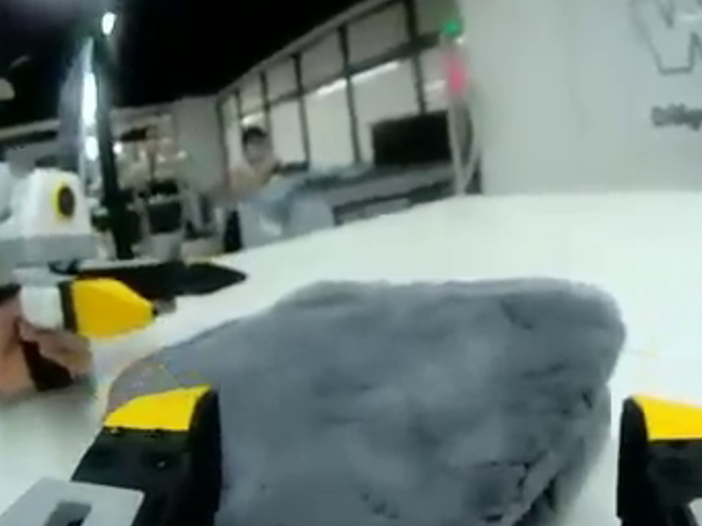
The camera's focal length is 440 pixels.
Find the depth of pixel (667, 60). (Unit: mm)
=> About 1731mm from the camera.
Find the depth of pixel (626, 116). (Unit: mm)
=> About 2024mm from the camera.
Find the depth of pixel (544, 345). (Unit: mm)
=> About 135mm from the camera.
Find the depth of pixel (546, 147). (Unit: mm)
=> About 2427mm from the camera.
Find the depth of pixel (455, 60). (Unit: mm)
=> About 2532mm from the camera.
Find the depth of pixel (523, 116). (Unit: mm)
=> About 2458mm from the camera.
